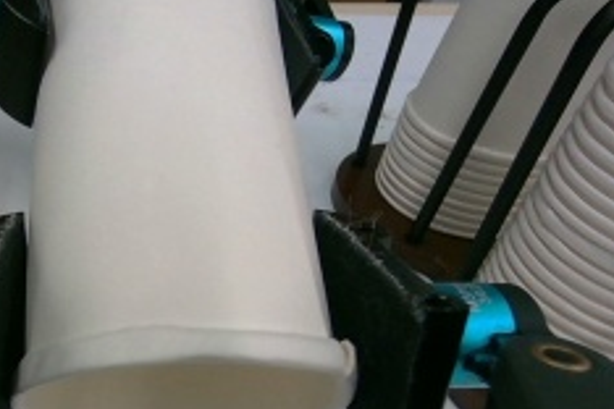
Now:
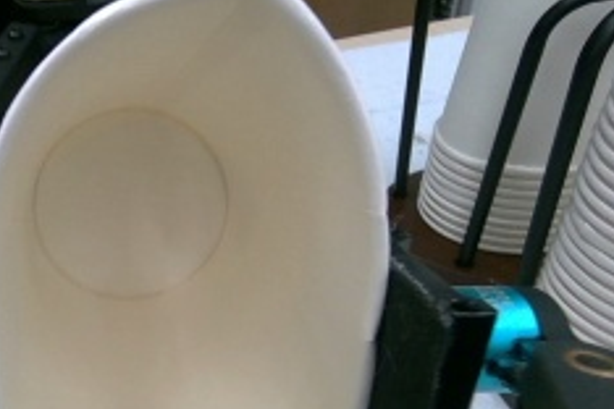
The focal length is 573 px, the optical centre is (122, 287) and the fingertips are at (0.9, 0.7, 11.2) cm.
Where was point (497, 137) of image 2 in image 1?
[471, 116]
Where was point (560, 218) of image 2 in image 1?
[520, 205]
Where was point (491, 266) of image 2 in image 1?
[440, 245]
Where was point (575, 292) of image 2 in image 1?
[524, 277]
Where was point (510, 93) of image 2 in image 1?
[494, 72]
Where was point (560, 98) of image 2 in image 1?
[549, 79]
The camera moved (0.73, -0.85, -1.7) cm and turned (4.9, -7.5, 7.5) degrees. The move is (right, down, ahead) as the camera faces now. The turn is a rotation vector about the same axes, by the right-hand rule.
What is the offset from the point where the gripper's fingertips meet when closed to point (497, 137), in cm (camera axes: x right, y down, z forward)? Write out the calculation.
In image 1: (471, 116)
Lens distortion: small
Without the rotation = (471, 116) rotated by (-4.9, 7.5, -7.5) degrees = (547, 104)
Disparity in x = 547 - 497 = 50 px
Pixels from centre = 547 - 122 = 425 px
Depth = (focal length * move right - pixels from centre * move ahead) / disparity = (573 * 0.73 - 425 * (-1.7)) / 50 = (418.29 - (-722.5)) / 50 = 1140.79 / 50 = 22.8 cm
Right of the camera: about 15.1 cm
Down from the camera: about -6.0 cm
Offset = (right, down, depth) - fingertips = (15.1, -6.0, 22.8) - (0.9, 0.7, 11.2) = (14.2, -6.7, 11.6) cm
Between the fingers? no
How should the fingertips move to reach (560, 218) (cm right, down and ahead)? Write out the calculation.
In image 1: (520, 205)
Lens distortion: small
Without the rotation = (520, 205) rotated by (-4.9, 7.5, -7.5) degrees = (623, 187)
Disparity in x = 623 - 560 = 63 px
Pixels from centre = 623 - 122 = 501 px
Depth = (focal length * move right - pixels from centre * move ahead) / disparity = (573 * 0.73 - 501 * (-1.7)) / 63 = (418.29 - (-851.7)) / 63 = 1269.99 / 63 = 20.2 cm
Right of the camera: about 15.6 cm
Down from the camera: about -2.5 cm
Offset = (right, down, depth) - fingertips = (15.6, -2.5, 20.2) - (0.9, 0.7, 11.2) = (14.7, -3.2, 9.0) cm
Between the fingers? no
